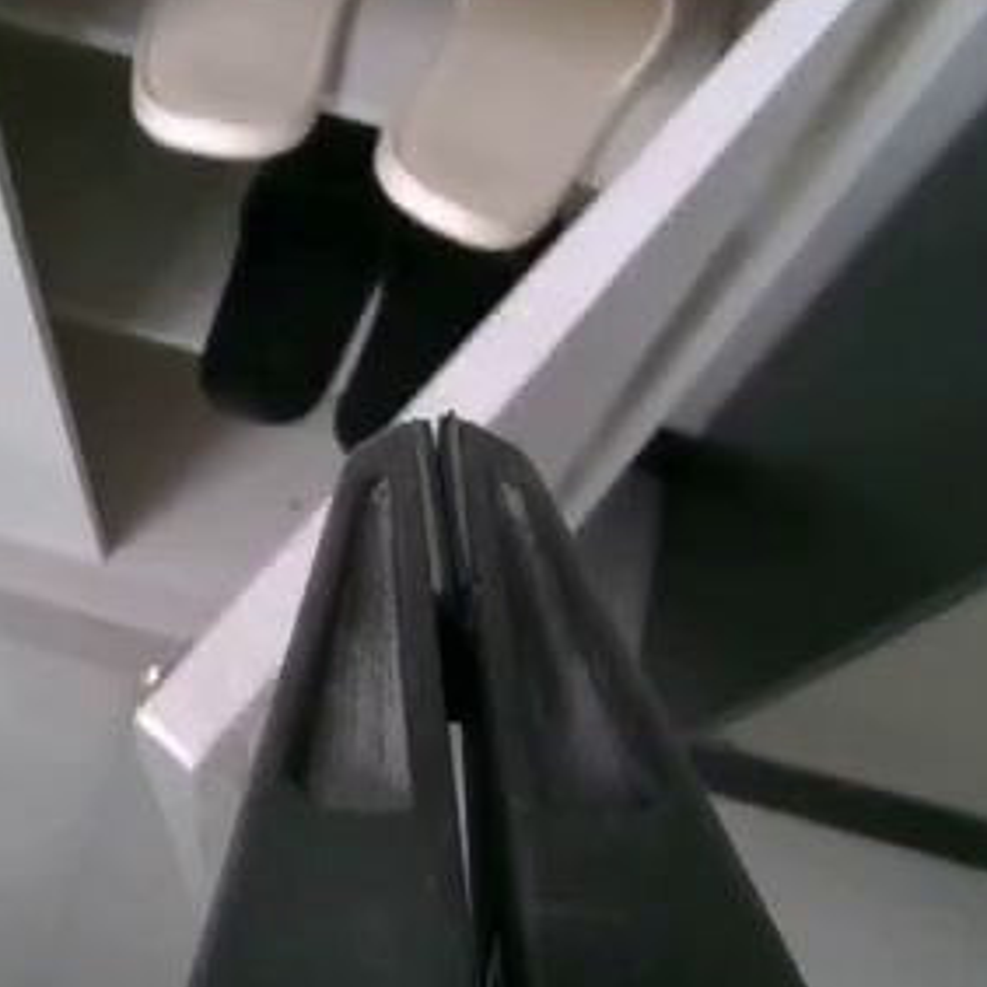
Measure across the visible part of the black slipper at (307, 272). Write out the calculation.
True size ≈ 8.7 cm
Endpoints: (237, 253), (372, 290)
Size in pixels = sqrt((372 - 237)^2 + (290 - 253)^2) = 140 px
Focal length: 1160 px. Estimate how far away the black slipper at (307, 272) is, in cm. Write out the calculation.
Distance = focal length * true size / size in pixels = 1160 * 8.7 / 140 = 72.1 cm
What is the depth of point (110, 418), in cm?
94.5
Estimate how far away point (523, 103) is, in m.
0.484
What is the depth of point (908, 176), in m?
0.750
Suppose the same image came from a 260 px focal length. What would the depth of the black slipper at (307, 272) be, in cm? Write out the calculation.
Distance = focal length * true size / size in pixels = 260 * 8.7 / 140 = 16.2 cm
